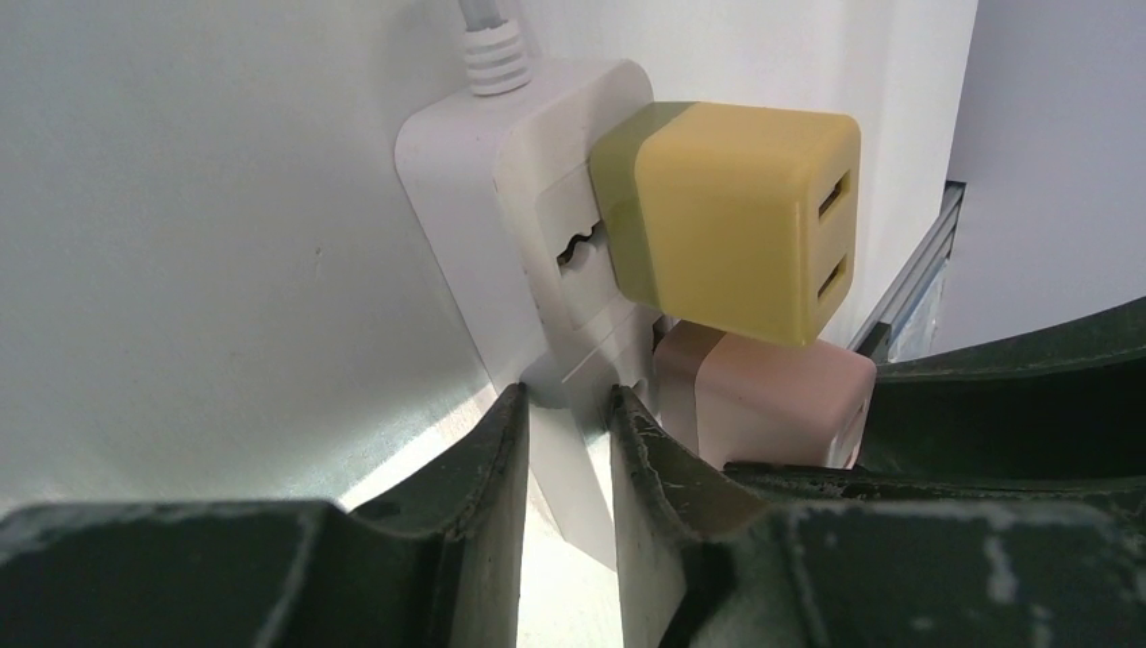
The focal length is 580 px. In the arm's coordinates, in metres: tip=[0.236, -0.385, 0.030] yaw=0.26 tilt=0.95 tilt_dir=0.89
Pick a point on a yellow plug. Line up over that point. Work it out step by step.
Yellow plug: pixel (730, 215)
Going straight down, the gripper lands at: (518, 373)
Offset right in the picture ≈ -0.006 m, ignoring height (the point only appears right of the landing spot because of the viewpoint)
Offset up in the picture ≈ 0.053 m
Picture right, in the arm's axes = (cos(yaw), sin(yaw)) = (cos(0.26), sin(0.26)) = (0.966, 0.257)
Picture up, in the arm's axes = (-sin(yaw), cos(yaw)) = (-0.257, 0.966)
Move = offset right * picture right + offset up * picture up = -0.006 * (0.966, 0.257) + 0.053 * (-0.257, 0.966) = (-0.019, 0.050) m
Target = tip + move = (0.236, -0.385) + (-0.019, 0.050) = (0.217, -0.335) m
Distance to move = sqrt((-0.019)^2 + 0.050^2) = 0.053 m
Already lined up (within 0.02 m)? 0.053 >= 0.02, so no
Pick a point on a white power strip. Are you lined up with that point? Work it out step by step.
White power strip: pixel (473, 176)
Going straight down, the gripper lands at: (518, 373)
Offset right in the picture ≈ -0.031 m
Offset up in the picture ≈ 0.059 m
Picture right, in the arm's axes = (cos(yaw), sin(yaw)) = (cos(0.26), sin(0.26)) = (0.966, 0.257)
Picture up, in the arm's axes = (-sin(yaw), cos(yaw)) = (-0.257, 0.966)
Move = offset right * picture right + offset up * picture up = -0.031 * (0.966, 0.257) + 0.059 * (-0.257, 0.966) = (-0.045, 0.049) m
Target = tip + move = (0.236, -0.385) + (-0.045, 0.049) = (0.191, -0.336) m
Distance to move = sqrt((-0.045)^2 + 0.049^2) = 0.067 m
Lined up (within 0.02 m)? 0.067 >= 0.02, so no
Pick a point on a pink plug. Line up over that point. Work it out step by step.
Pink plug: pixel (770, 398)
Going straight down, the gripper lands at: (518, 373)
Offset right in the picture ≈ 0.014 m
Offset up in the picture ≈ 0.010 m, ignoring height (the point only appears below the landing spot because of the viewpoint)
Picture right, in the arm's axes = (cos(yaw), sin(yaw)) = (cos(0.26), sin(0.26)) = (0.966, 0.257)
Picture up, in the arm's axes = (-sin(yaw), cos(yaw)) = (-0.257, 0.966)
Move = offset right * picture right + offset up * picture up = 0.014 * (0.966, 0.257) + 0.010 * (-0.257, 0.966) = (0.011, 0.013) m
Target = tip + move = (0.236, -0.385) + (0.011, 0.013) = (0.247, -0.372) m
Distance to move = sqrt(0.011^2 + 0.013^2) = 0.017 m
Already lined up (within 0.02 m)? 0.017 < 0.02, so yes
